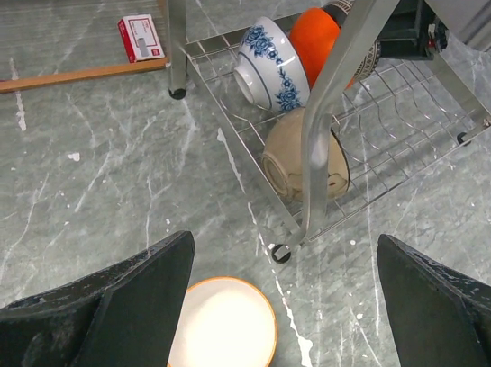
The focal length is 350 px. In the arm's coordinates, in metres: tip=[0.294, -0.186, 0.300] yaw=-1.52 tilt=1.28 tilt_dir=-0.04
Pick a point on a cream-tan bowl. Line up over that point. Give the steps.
Cream-tan bowl: at (227, 332)
Spot straight below the gripper: (225, 304)
Gap right in the picture: about 0.005 m
Gap up in the picture: about -0.028 m
Picture right, in the arm's axes = (cos(yaw), sin(yaw)) = (cos(-1.52), sin(-1.52)) = (0.051, -0.999)
Picture up, in the arm's axes = (-sin(yaw), cos(yaw)) = (0.999, 0.051)
Move = gap right * picture right + gap up * picture up = 0.005 * (0.051, -0.999) + (-0.028) * (0.999, 0.051) = (-0.028, -0.006) m
Goal = tip + move = (0.294, -0.186) + (-0.028, -0.006) = (0.266, -0.192) m
Length of the move = sqrt((-0.028)^2 + (-0.006)^2) = 0.029 m
Lined up before moving (within 0.02 m)? 0.029 >= 0.02, so no
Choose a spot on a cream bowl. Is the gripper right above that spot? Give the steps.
Cream bowl: at (268, 71)
Spot straight below the gripper: (225, 304)
Gap right in the picture: about 0.018 m
Gap up in the picture: about 0.233 m
Picture right, in the arm's axes = (cos(yaw), sin(yaw)) = (cos(-1.52), sin(-1.52)) = (0.051, -0.999)
Picture up, in the arm's axes = (-sin(yaw), cos(yaw)) = (0.999, 0.051)
Move = gap right * picture right + gap up * picture up = 0.018 * (0.051, -0.999) + 0.233 * (0.999, 0.051) = (0.234, -0.006) m
Goal = tip + move = (0.294, -0.186) + (0.234, -0.006) = (0.528, -0.192) m
Length of the move = sqrt(0.234^2 + (-0.006)^2) = 0.234 m
Lined up (within 0.02 m)? 0.234 >= 0.02, so no
